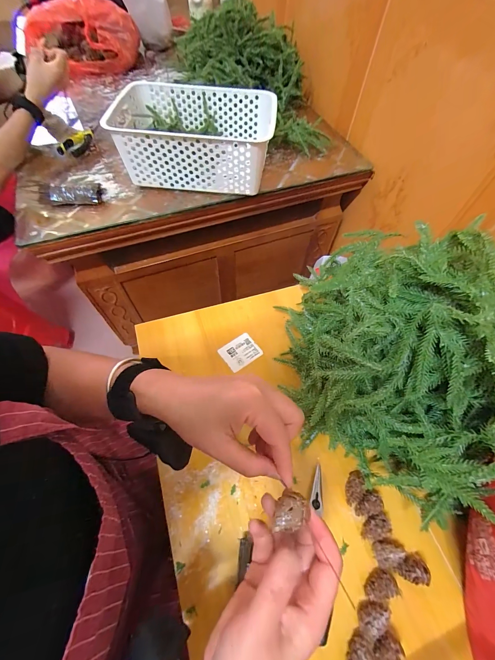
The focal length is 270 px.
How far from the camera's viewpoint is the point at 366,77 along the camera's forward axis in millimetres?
649

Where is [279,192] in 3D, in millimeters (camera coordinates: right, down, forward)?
(74, -311, 632)

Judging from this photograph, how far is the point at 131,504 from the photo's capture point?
365 millimetres

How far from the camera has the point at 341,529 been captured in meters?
0.316

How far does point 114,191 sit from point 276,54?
0.592m

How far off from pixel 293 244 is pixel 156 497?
0.732 metres

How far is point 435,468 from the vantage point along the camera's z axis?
24.1 centimetres

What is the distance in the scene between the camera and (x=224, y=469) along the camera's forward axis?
0.345 meters

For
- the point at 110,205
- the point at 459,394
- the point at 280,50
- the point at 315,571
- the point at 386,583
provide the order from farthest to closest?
the point at 280,50 → the point at 110,205 → the point at 386,583 → the point at 459,394 → the point at 315,571

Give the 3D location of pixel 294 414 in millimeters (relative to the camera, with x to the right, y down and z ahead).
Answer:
(36, 66, 206)

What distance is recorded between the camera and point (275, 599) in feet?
0.520

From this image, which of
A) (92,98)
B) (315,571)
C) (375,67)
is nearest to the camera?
(315,571)

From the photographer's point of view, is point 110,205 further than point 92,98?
No

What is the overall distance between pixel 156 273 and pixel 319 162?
491mm

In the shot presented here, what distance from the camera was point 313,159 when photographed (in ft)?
2.248

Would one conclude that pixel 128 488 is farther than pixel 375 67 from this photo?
No

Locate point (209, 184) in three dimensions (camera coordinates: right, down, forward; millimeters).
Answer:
(-78, -301, 577)

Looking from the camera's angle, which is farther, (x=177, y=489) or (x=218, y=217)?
(x=218, y=217)

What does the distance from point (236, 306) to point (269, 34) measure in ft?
2.585

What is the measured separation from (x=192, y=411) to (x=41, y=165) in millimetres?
766

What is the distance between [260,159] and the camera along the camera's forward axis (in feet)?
1.745

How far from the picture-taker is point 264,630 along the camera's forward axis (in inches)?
6.13

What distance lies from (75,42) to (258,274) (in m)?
1.036
